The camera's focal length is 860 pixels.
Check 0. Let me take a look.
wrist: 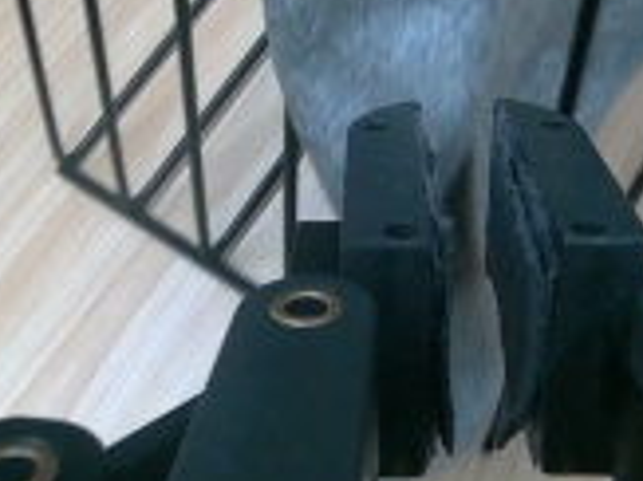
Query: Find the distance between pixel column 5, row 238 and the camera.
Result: 11.0 inches
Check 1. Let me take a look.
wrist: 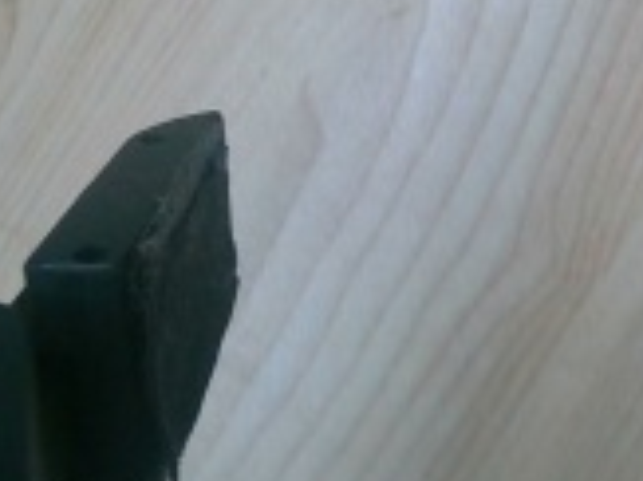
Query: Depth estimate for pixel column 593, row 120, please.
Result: 7.4 inches
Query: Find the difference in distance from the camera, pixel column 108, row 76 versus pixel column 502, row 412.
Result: 2.0 inches
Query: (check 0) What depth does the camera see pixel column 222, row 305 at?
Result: 9.9 inches
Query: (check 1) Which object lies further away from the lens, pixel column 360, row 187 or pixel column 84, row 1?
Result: pixel column 84, row 1
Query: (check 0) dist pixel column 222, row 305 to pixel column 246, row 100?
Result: 2.7 inches
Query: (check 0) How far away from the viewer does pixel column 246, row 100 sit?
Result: 10.8 inches
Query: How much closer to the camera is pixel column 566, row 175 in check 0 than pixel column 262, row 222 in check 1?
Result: 4.6 inches
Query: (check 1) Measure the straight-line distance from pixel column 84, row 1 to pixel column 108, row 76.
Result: 1.0 inches
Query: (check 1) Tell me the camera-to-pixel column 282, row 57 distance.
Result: 8.5 inches
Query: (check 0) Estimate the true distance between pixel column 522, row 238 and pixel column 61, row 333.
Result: 7.9 inches
